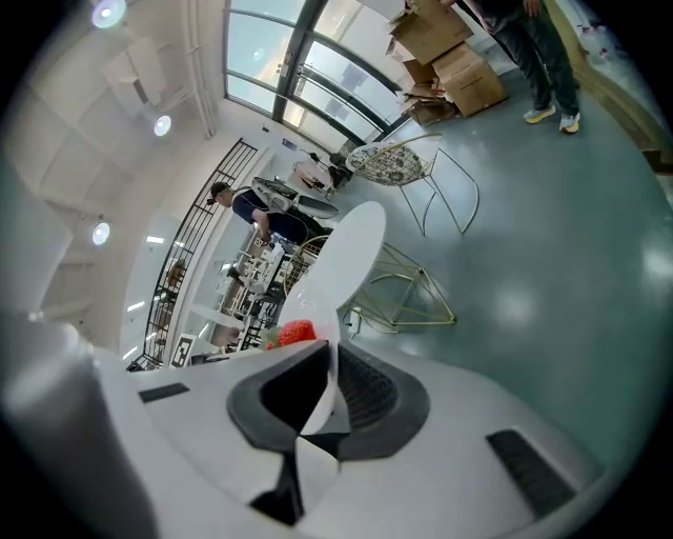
**As seen in the photo, which lies farther from the camera: point (358, 202) or point (252, 154)? Answer in a sentence.**
I'd go with point (252, 154).

**Check which of point (425, 247) and point (319, 276) is farther from the camera. Tell me briefly.**
Probably point (425, 247).

**distance from point (425, 247) to point (353, 186) (feet)? Tell me briefly.**
About 9.2 feet, straight-line.

**Would you say point (227, 239) or point (353, 186) is farther from the camera? Answer in a sentence.**
Point (227, 239) sits farther back.

**distance camera point (197, 201)
I need it in feet. Tell me briefly.**
Depth: 11.7 feet.

